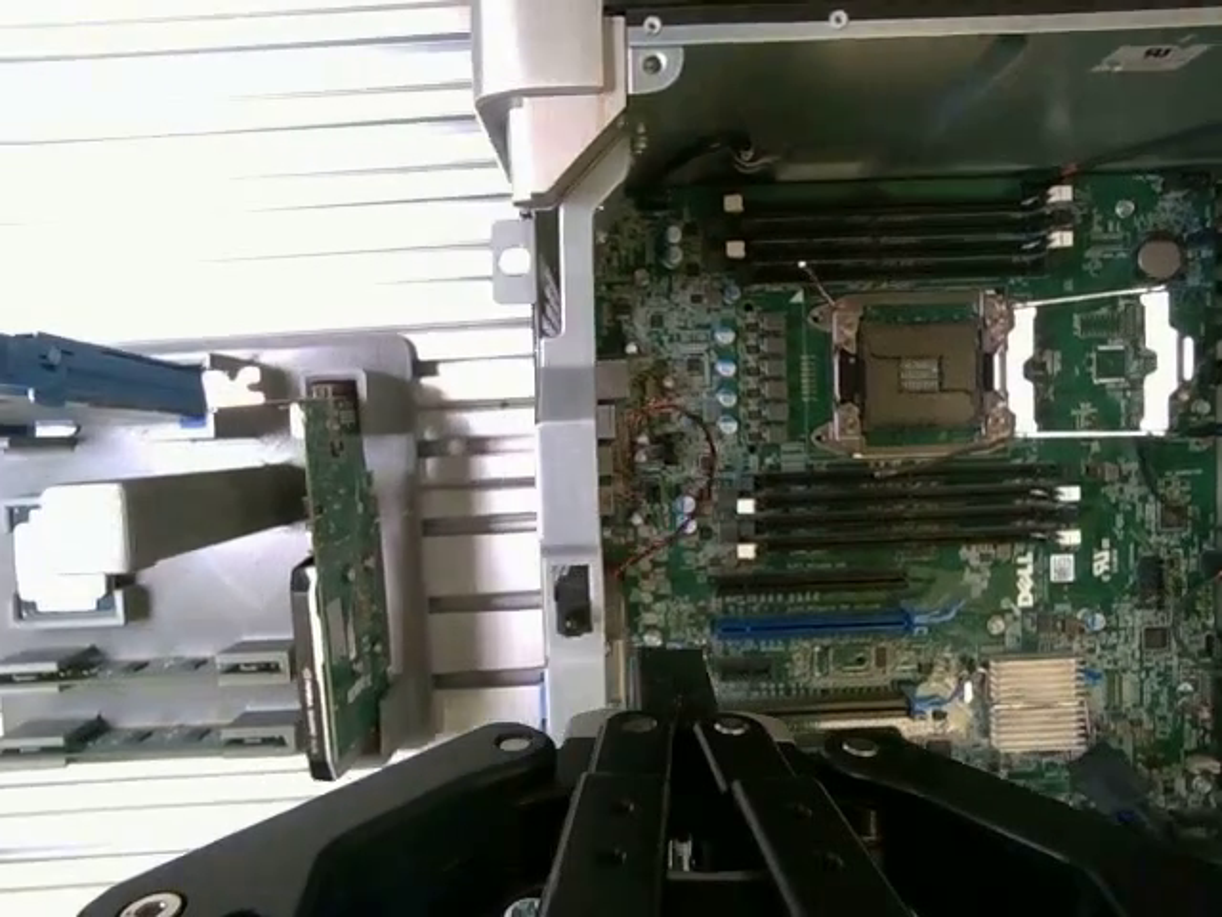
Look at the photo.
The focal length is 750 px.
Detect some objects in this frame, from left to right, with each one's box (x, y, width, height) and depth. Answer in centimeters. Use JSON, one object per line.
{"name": "blue plastic part", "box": [0, 334, 208, 82], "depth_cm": 24.8}
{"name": "green motherboard", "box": [292, 380, 98, 399], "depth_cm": 31.4}
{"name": "green motherboard", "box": [598, 174, 624, 651], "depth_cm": 35.5}
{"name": "blue plastic part", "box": [712, 609, 201, 33], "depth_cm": 35.4}

